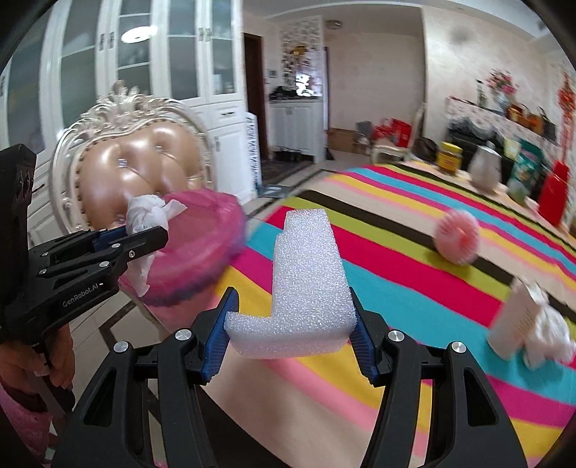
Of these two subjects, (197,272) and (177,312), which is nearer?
(197,272)

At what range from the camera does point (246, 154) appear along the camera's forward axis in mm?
1937

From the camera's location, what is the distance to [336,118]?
3689 millimetres

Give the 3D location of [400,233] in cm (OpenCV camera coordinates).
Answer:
(18.7, -0.8, 34.2)

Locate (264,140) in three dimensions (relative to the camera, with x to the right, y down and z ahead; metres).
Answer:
(-0.398, -1.509, 3.208)

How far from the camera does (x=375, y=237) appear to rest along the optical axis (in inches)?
13.27

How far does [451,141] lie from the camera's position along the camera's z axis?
1.570 m

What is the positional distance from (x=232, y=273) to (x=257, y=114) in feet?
10.845

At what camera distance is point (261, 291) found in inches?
10.03

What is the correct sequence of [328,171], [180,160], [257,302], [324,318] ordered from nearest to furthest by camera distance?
[324,318], [257,302], [180,160], [328,171]

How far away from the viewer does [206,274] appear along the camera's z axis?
0.881 ft

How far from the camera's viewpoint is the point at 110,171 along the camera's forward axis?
0.364m

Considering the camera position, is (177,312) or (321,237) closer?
(321,237)

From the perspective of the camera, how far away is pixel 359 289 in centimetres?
25.1

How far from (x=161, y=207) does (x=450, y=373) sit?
0.211m

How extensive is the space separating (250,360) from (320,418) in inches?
3.29

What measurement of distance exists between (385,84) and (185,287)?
13.225ft

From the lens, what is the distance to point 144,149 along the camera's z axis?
442 millimetres

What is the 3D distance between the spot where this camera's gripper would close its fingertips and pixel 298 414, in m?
0.108

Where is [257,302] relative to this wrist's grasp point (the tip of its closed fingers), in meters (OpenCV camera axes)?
(-0.038, 0.036, 0.113)

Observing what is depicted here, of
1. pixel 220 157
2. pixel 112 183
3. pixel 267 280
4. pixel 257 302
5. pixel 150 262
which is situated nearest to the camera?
pixel 150 262

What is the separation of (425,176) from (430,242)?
0.386 metres

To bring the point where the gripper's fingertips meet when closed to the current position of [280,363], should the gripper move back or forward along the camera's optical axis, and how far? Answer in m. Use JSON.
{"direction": "forward", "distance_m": 0.050}

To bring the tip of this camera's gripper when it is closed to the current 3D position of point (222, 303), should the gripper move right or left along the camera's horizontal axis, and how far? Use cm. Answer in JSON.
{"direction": "left", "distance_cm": 3.3}

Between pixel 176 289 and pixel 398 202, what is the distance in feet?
1.458

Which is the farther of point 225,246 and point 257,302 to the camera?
point 225,246

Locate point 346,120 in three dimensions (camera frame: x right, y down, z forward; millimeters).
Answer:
(1042, -2179, 3600)
